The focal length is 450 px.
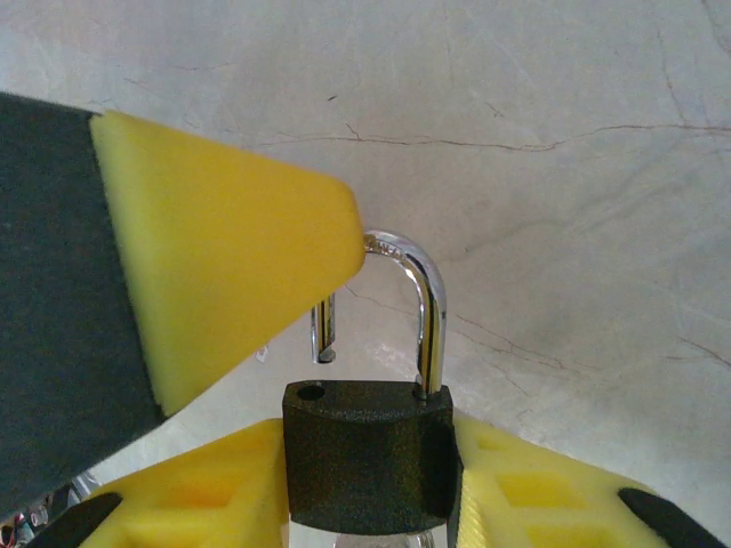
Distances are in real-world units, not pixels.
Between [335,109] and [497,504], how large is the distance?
4.99 inches

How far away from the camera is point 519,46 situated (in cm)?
11.3

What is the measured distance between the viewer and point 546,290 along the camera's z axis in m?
0.115

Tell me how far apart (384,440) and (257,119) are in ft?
0.447

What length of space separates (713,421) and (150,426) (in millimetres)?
111

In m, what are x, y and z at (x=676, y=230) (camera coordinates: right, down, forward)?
(0.069, -0.010, 0.097)

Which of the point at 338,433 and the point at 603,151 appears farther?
the point at 603,151

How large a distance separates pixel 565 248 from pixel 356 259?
0.214ft

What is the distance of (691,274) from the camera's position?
3.79 inches

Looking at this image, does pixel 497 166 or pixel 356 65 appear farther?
pixel 356 65

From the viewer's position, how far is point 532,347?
0.118 meters

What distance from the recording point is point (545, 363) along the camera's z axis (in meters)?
0.116

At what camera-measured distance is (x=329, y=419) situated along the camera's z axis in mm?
78

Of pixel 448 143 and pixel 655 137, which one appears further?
pixel 448 143

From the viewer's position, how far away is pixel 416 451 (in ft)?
0.259

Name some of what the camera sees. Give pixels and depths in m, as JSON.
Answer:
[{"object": "lock", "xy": [366, 457], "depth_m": 0.078}]

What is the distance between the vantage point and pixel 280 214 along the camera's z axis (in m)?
0.061

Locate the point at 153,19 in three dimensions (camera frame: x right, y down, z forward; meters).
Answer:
(-0.096, -0.119, 0.207)
